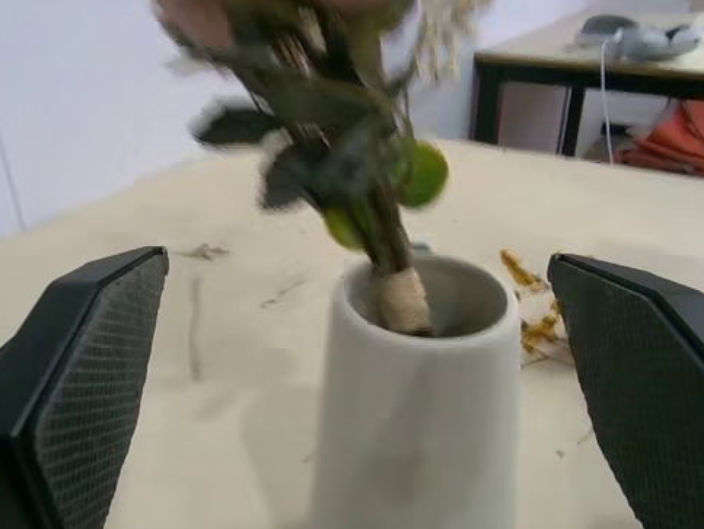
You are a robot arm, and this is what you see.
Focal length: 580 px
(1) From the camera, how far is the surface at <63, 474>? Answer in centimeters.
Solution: about 6.3cm
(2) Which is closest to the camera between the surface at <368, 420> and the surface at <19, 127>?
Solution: the surface at <368, 420>
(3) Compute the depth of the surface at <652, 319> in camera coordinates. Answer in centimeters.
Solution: about 7.6cm
